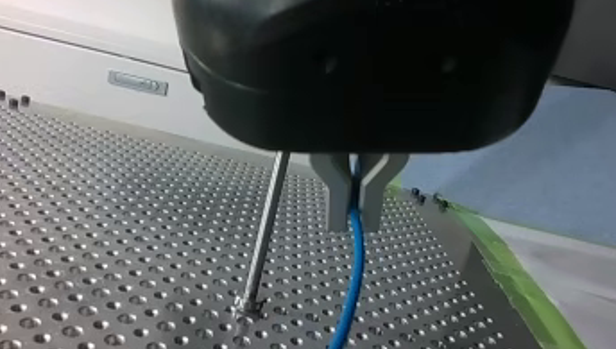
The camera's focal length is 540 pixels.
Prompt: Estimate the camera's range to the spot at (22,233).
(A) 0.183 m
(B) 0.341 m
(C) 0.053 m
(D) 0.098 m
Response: B

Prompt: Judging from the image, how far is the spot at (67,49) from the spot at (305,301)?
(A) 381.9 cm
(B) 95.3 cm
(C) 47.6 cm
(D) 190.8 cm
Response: B

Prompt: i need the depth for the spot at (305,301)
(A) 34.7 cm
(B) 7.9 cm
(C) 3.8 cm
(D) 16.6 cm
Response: A

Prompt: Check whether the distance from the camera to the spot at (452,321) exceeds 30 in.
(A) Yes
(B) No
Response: B

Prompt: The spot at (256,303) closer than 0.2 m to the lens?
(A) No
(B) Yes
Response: A

